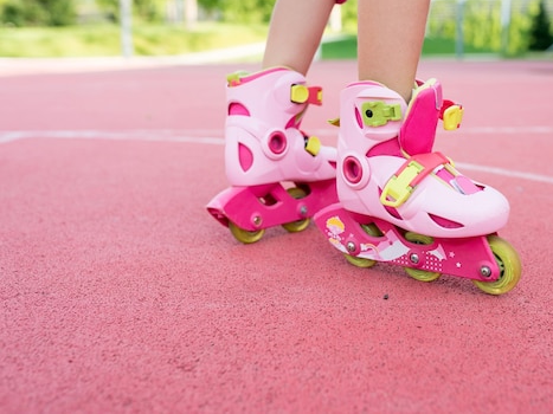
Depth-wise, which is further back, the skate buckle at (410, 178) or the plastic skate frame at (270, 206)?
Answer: The plastic skate frame
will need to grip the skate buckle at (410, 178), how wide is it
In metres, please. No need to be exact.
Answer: 0.03 m
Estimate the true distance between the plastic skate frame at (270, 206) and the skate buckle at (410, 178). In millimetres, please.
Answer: 278 mm
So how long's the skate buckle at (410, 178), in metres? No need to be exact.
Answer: 0.09 m
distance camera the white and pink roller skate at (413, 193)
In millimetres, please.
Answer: 1135 mm
